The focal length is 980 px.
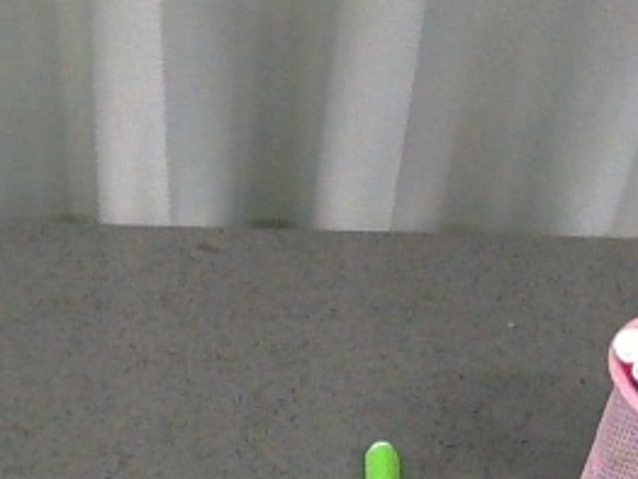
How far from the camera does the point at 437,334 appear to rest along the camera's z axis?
57.1 cm

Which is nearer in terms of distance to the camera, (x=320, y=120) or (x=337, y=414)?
(x=337, y=414)

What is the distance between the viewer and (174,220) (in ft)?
2.108

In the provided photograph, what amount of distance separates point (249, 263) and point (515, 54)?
221 millimetres

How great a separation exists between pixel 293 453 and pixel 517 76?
1.029 ft

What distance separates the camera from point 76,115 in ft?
2.118

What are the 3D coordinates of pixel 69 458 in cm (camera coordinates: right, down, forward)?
(-12.0, 10.5, 45.9)

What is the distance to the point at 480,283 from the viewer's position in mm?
625

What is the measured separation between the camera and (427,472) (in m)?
0.476

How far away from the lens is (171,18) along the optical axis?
55.5cm

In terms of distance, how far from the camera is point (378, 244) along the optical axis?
0.651 meters

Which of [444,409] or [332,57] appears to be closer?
[444,409]

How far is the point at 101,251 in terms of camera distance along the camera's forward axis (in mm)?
614

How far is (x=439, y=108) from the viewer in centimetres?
61.6

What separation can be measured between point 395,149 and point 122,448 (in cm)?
26.5

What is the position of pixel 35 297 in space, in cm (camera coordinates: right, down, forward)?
(-16.8, 3.5, 56.4)

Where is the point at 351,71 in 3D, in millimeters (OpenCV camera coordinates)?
(19, -103, 601)

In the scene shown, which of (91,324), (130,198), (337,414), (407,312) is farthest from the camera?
(130,198)

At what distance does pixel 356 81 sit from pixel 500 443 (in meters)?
0.235

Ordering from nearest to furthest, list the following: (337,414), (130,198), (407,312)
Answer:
1. (337,414)
2. (407,312)
3. (130,198)

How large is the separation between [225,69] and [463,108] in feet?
0.514

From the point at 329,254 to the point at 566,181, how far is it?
177mm

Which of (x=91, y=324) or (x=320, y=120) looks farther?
(x=320, y=120)
